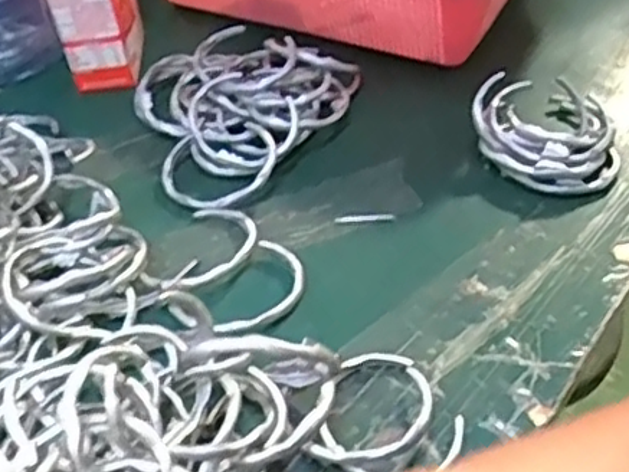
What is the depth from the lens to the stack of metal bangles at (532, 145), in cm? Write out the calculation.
Edges: (474, 131), (615, 131)
Actual size across the line of sight ≈ 8.0 cm
Size in the image = 615 - 474 = 141 px
Focal length ≈ 830 px
Depth = focal length × actual size / size in the image = 830 × 8.0 / 141 = 47.1 cm
